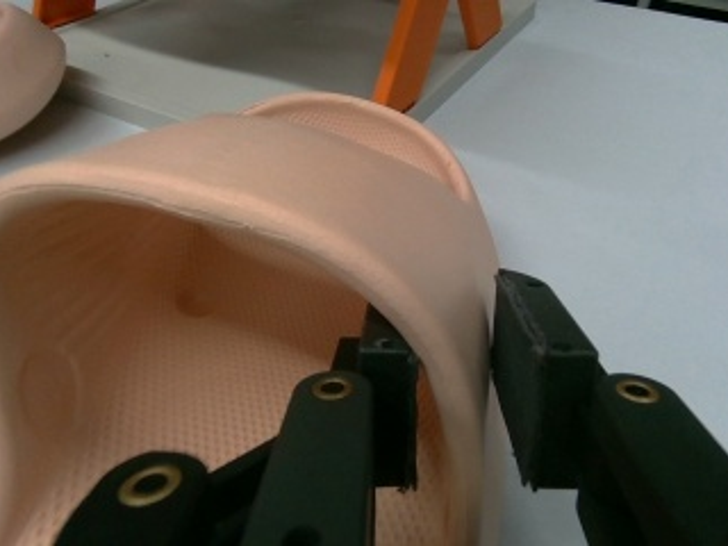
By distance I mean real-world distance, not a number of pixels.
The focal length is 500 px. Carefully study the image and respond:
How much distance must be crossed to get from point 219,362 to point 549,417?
0.322 feet

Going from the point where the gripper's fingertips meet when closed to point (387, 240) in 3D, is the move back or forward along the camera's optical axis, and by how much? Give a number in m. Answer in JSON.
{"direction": "back", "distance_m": 0.035}

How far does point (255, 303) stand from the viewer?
160 millimetres

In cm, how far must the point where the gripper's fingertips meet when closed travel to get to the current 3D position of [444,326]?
3.4

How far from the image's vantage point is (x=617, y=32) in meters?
0.321

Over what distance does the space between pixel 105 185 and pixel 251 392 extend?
79mm

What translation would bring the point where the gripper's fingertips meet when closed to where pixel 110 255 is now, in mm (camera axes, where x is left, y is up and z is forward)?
(77, 11, 8)

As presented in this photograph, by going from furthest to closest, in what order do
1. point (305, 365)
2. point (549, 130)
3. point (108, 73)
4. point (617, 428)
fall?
point (108, 73) → point (549, 130) → point (305, 365) → point (617, 428)

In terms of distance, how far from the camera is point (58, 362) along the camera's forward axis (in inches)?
4.19

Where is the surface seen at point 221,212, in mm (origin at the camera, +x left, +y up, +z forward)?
(20, 8, 71)

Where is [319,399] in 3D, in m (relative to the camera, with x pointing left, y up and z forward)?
(0.006, -0.017, 0.067)

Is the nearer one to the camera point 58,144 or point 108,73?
point 58,144

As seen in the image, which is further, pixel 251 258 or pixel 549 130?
pixel 549 130

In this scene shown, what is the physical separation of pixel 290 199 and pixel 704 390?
0.444 feet

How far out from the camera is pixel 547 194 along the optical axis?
20.3cm

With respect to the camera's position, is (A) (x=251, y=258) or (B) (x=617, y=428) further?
(A) (x=251, y=258)

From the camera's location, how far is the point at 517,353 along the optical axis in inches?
2.99

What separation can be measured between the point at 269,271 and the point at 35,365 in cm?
7.3

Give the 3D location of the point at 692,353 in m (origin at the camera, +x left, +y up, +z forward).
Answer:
(-0.103, -0.025, 0.145)

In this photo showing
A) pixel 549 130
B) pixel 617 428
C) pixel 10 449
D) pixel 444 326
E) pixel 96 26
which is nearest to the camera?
pixel 617 428

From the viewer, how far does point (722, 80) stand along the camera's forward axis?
270 mm

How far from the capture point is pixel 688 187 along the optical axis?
0.661 feet

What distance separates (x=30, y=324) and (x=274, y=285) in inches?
2.88

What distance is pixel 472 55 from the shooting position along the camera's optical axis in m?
0.273

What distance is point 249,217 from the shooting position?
0.070 meters

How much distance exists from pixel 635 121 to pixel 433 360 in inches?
8.96

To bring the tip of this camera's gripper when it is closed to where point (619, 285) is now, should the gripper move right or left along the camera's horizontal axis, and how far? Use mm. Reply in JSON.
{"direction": "right", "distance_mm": 71}
